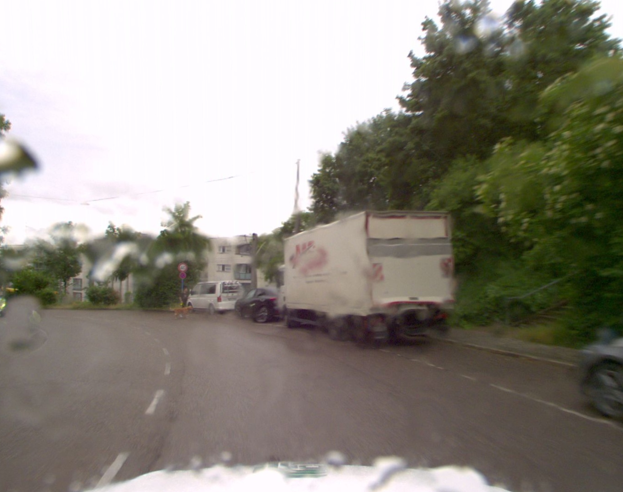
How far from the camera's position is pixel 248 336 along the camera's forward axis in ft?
48.0

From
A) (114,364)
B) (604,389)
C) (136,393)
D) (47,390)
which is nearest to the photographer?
(604,389)

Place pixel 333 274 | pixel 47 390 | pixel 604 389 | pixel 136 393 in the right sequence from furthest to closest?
pixel 333 274, pixel 47 390, pixel 136 393, pixel 604 389

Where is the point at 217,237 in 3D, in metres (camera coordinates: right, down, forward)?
(-14.32, -1.09, 66.47)

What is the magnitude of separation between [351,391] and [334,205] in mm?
34205

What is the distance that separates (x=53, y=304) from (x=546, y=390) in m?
44.5

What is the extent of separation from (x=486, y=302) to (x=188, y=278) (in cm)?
2127

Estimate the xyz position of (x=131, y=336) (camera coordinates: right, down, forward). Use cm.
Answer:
(-687, 341, 1622)

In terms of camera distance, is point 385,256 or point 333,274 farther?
point 333,274

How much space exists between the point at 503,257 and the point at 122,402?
14.6m

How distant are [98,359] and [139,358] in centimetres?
117

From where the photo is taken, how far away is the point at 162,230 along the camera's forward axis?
30905 mm

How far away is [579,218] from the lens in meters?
10.1

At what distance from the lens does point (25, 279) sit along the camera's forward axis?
43432 mm

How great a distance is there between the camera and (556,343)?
10975mm

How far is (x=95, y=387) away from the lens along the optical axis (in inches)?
290

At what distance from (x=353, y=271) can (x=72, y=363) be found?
286 inches

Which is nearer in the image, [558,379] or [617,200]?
[558,379]

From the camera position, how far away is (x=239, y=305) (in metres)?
22.4

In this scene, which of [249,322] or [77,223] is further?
[77,223]

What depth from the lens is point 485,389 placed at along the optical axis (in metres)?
6.62

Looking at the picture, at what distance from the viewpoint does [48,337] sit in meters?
17.0

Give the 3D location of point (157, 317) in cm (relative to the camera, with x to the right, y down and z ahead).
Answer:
(-926, 424, 2577)
